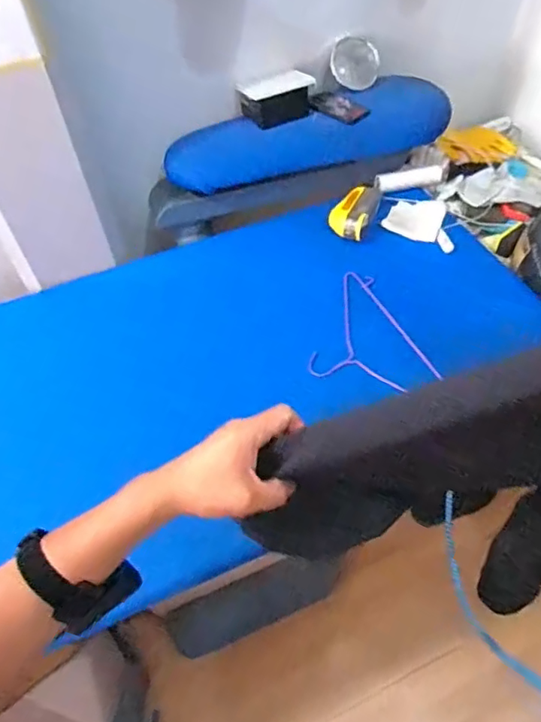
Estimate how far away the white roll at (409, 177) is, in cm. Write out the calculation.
Edge pixels: (373, 184), (444, 172)
Actual span: about 18.1 cm
Span in pixels = sqrt((444 - 373)^2 + (184 - 172)^2) = 72 px
Focal length: about 530 px
Distance from the camera = focal length * actual span / span in pixels = 530 * 18.1 / 72 = 133.2 cm
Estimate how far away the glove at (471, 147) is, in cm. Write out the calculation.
Edge pixels: (435, 145), (516, 145)
Actual span: about 23.0 cm
Span in pixels = 516 - 435 = 81 px
Distance from the camera = focal length * actual span / span in pixels = 530 * 23.0 / 81 = 150.5 cm
